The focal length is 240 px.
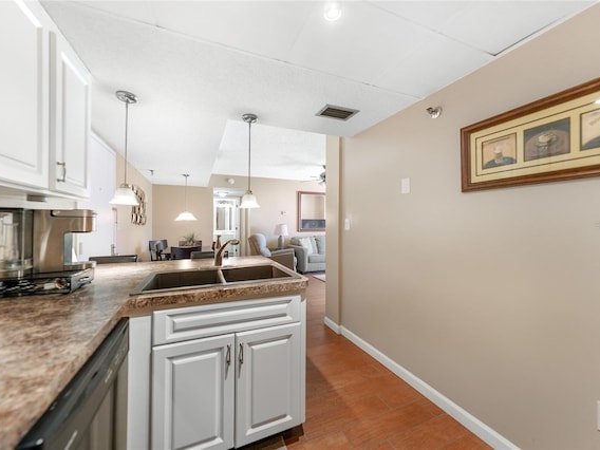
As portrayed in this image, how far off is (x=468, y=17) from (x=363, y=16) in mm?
492

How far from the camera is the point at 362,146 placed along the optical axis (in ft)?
8.37

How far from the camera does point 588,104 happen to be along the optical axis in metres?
1.10

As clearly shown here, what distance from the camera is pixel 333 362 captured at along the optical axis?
2.28 m

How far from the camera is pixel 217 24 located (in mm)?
1161

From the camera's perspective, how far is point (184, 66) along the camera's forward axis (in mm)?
1447

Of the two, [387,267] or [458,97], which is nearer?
[458,97]

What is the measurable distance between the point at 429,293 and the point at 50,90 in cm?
257

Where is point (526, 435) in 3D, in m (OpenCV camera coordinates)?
(1.21, 1.13, 1.32)

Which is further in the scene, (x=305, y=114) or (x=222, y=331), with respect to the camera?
(x=305, y=114)

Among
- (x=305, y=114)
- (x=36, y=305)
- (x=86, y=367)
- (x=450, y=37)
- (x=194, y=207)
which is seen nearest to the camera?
(x=86, y=367)

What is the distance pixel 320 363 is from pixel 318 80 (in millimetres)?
2346

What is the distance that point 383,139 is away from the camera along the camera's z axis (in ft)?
7.49

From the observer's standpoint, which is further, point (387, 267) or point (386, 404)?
point (387, 267)

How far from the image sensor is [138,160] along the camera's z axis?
3789mm

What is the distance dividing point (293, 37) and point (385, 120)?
1.32 meters

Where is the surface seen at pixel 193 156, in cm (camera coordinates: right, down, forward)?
(-162, -103, 364)

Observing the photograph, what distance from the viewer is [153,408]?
1143 millimetres

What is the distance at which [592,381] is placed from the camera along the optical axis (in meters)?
1.12

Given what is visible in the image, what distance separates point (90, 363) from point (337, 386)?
5.80ft

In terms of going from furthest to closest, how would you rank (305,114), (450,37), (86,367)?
(305,114)
(450,37)
(86,367)

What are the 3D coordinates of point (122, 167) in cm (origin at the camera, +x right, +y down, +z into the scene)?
(-268, -86, 357)

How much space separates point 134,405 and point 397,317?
6.28ft
